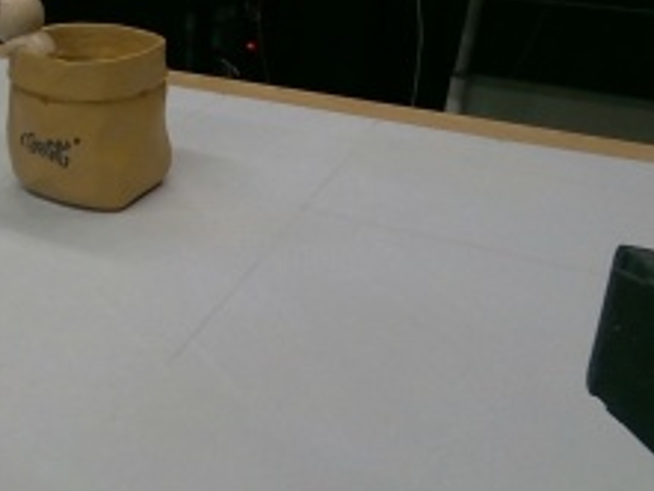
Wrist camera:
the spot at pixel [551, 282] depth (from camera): 11.5 inches
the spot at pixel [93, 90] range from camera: 11.0 inches
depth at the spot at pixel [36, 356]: 8.5 inches
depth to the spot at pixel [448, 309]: 10.5 inches
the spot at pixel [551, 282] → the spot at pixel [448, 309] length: 2.1 inches
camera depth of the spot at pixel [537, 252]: 12.3 inches
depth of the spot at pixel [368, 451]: 7.8 inches
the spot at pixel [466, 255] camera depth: 12.0 inches
